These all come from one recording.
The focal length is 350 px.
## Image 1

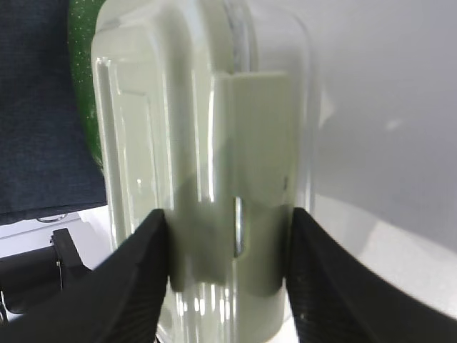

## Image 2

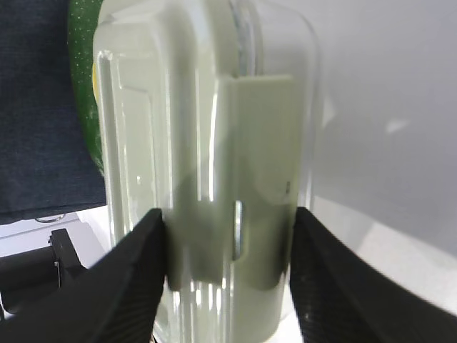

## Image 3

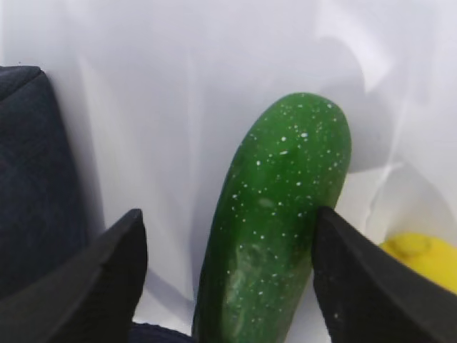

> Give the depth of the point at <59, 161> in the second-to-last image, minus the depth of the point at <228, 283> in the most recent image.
18.6 cm
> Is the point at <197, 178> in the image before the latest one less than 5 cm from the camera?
Nope
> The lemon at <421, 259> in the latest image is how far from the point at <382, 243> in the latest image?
2.2 cm
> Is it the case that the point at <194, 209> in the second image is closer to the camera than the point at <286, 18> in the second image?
Yep
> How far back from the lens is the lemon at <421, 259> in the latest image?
11.9 cm
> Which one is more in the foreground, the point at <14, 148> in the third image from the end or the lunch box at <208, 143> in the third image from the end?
The lunch box at <208, 143> in the third image from the end
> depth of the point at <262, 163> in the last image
12.3 cm
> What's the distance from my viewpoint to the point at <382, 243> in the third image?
14.1 cm
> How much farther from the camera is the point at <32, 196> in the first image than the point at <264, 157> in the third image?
19.7 cm
